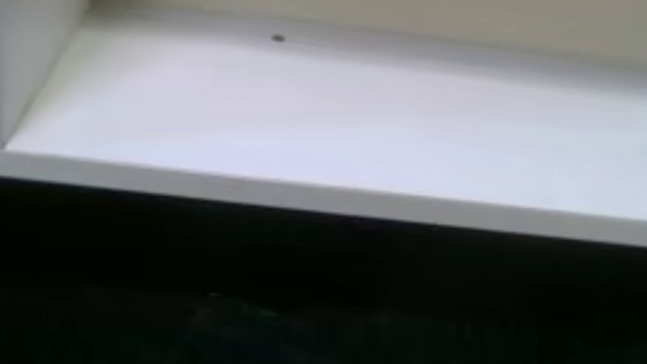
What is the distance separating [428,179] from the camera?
1.057 ft

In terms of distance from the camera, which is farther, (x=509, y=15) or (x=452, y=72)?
(x=509, y=15)

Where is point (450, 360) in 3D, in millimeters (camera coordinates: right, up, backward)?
(56, -80, -367)

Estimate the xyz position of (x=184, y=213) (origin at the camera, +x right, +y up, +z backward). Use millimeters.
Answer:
(-77, -17, -436)

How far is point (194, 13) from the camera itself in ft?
1.498

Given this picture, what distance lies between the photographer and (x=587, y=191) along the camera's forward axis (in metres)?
0.341

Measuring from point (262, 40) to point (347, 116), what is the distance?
9.2 centimetres

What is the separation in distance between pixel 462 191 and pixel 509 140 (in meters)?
0.064

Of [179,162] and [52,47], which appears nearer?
[179,162]

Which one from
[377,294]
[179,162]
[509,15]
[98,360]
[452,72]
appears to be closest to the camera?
[179,162]

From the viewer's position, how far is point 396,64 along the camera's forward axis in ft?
1.423

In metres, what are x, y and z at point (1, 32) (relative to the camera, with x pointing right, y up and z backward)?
(-0.114, 0.053, -0.274)

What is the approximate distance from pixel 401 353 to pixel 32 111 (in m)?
0.192

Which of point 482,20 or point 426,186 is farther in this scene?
point 482,20

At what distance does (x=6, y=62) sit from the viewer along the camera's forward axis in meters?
0.280

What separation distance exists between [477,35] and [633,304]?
0.578 feet

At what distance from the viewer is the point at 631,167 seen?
1.209 feet

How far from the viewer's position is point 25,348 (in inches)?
13.00

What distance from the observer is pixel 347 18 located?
1.558ft

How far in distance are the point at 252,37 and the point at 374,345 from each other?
17.8 cm

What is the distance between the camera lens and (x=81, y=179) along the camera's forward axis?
29.4 cm

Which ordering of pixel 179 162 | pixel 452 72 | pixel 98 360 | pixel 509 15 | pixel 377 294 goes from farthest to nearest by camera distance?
pixel 509 15 → pixel 452 72 → pixel 377 294 → pixel 98 360 → pixel 179 162

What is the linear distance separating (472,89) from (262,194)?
163 mm
